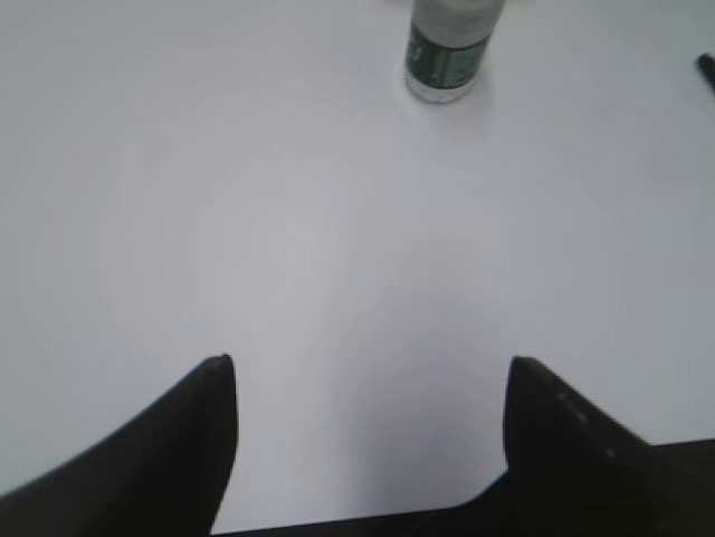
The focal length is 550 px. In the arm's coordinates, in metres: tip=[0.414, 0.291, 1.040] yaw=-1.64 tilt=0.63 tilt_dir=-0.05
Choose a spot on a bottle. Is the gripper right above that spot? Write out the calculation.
Bottle: at (450, 34)
Going straight down, the gripper lands at: (365, 397)
Gap right in the image ≈ 0.054 m
Gap up in the image ≈ 0.229 m
Image right, in the arm's axes = (cos(yaw), sin(yaw)) = (cos(-1.64), sin(-1.64)) = (-0.069, -0.998)
Image up, in the arm's axes = (-sin(yaw), cos(yaw)) = (0.998, -0.069)
Move = gap right * image right + gap up * image up = 0.054 * (-0.069, -0.998) + 0.229 * (0.998, -0.069) = (0.225, -0.070) m
Target = tip + move = (0.414, 0.291) + (0.225, -0.070) = (0.639, 0.221) m
Length of the move = sqrt(0.225^2 + (-0.070)^2) = 0.236 m
Lined up (within 0.02 m)? 0.236 >= 0.02, so no
